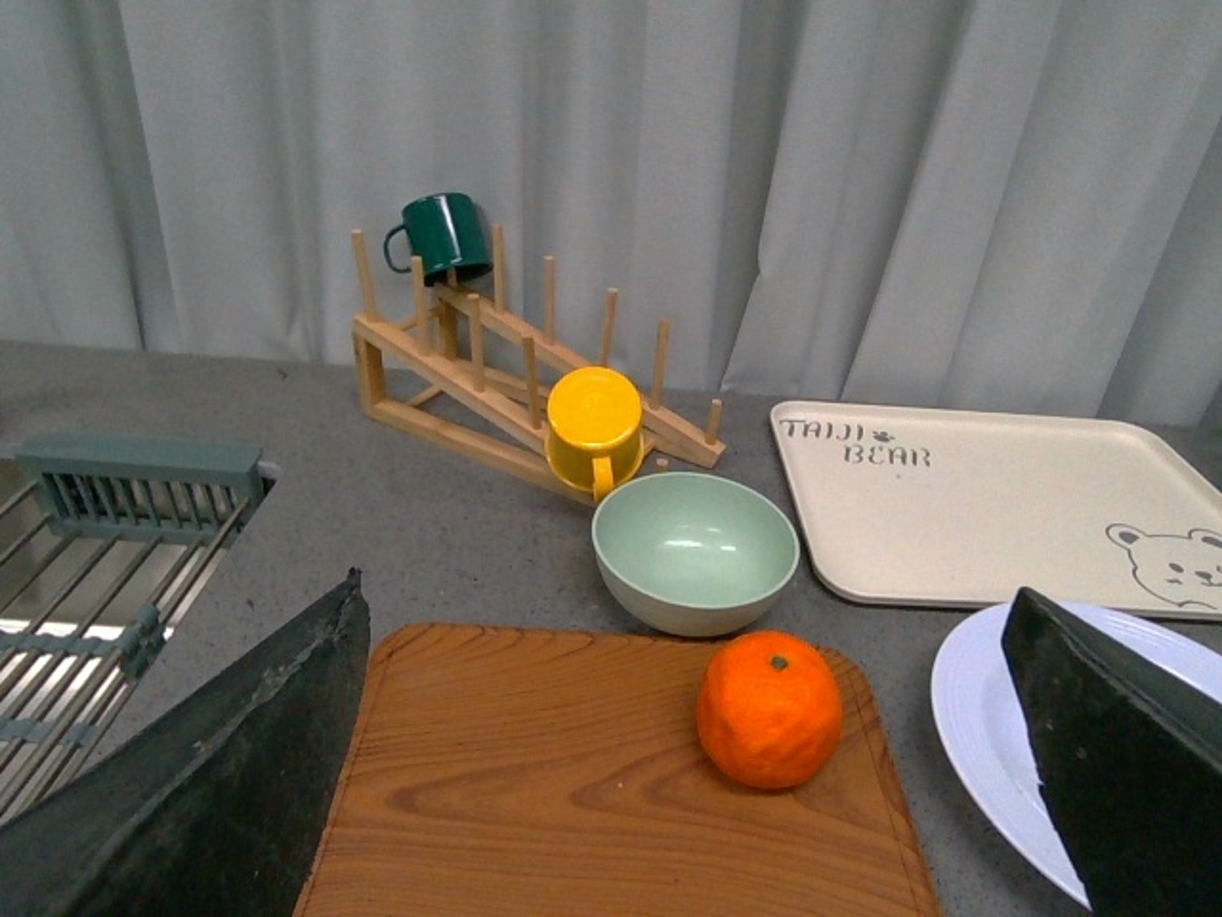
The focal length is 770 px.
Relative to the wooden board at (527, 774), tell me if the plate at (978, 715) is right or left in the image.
right
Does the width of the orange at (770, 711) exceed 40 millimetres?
yep
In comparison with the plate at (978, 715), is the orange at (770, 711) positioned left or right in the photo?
left
